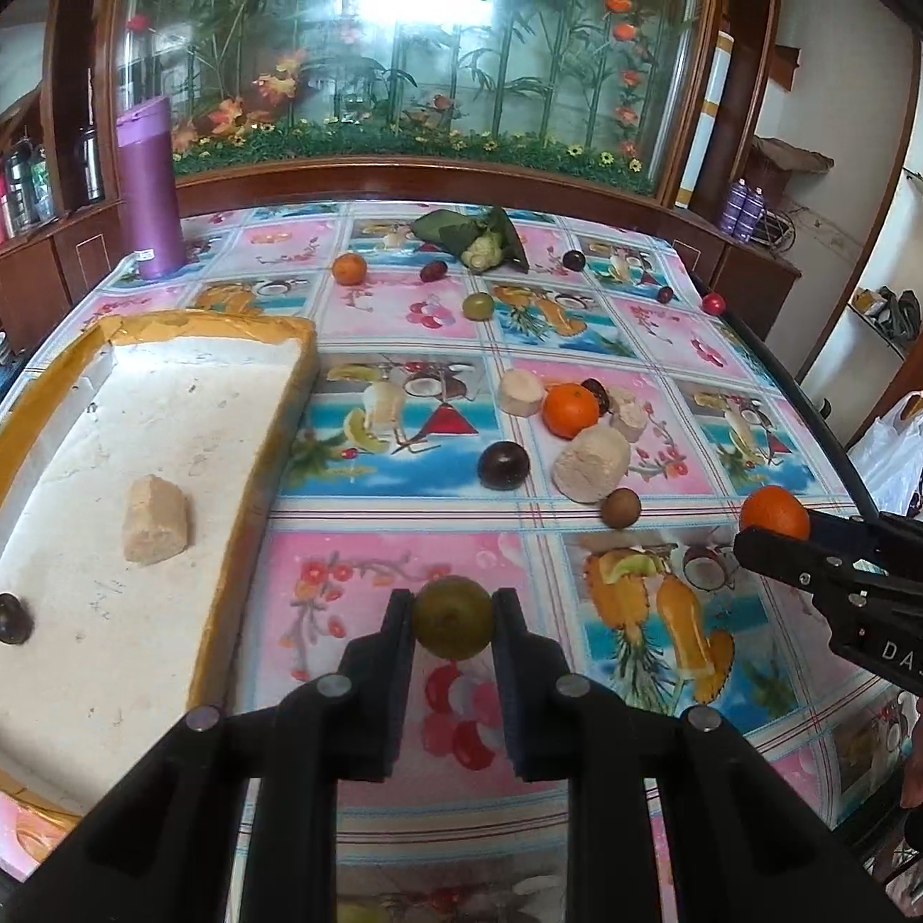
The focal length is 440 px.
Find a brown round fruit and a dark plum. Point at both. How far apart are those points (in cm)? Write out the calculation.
Brown round fruit: pixel (620, 508), depth ≈ 21.3 cm
Dark plum: pixel (504, 466), depth ≈ 22.0 cm
Offset in the image plane ≈ 6.4 cm
Depth offset = 22.0 - 21.3 = 0.7 cm
Total distance = √(offset in the image plane² + depth offset²) = √(6.4² + 0.7²) = 6.4 cm
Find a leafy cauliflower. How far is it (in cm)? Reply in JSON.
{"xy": [487, 241], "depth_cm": 39.1}
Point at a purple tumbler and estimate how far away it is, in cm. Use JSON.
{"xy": [150, 192], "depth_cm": 30.2}
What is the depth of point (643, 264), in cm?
49.2
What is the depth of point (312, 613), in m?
0.177
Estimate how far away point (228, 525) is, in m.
0.196
